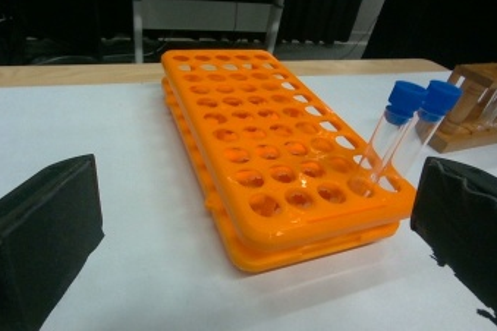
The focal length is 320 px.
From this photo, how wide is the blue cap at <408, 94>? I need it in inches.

0.6

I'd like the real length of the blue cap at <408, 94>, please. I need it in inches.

0.9

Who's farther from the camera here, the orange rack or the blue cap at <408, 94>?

orange rack

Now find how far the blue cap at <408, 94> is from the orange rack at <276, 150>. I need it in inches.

3.5

